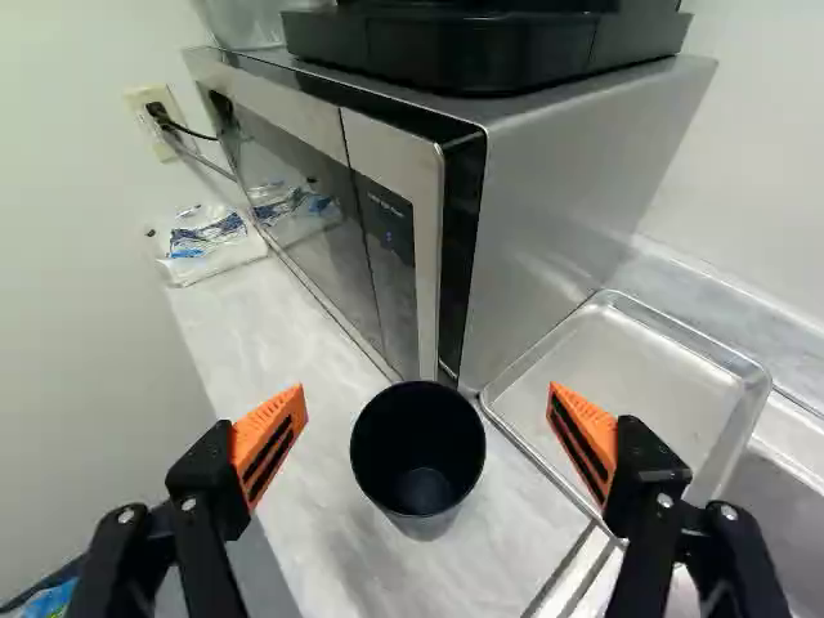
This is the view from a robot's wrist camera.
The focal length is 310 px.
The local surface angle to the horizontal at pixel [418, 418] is 86°.
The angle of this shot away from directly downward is 42°.
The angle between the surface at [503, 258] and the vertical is 3°.
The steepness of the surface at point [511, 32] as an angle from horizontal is 80°.
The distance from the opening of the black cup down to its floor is 16.4 cm.
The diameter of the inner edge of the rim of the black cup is 7.9 cm.
